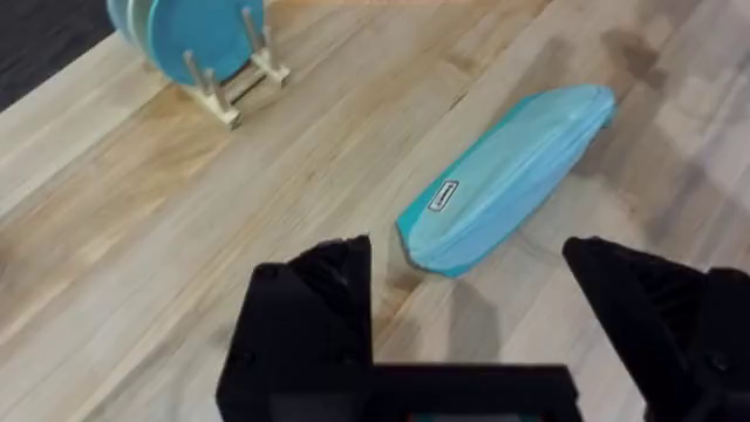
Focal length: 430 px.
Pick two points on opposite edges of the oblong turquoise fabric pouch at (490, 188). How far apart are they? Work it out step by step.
True size ≈ 24.1 cm
Edges: (398, 276), (600, 86)
Size in the image = sqrt((600 - 398)^2 + (276 - 86)^2) = 277 px
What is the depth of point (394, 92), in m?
0.45
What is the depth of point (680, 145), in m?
0.46
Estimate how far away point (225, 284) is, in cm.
37.5
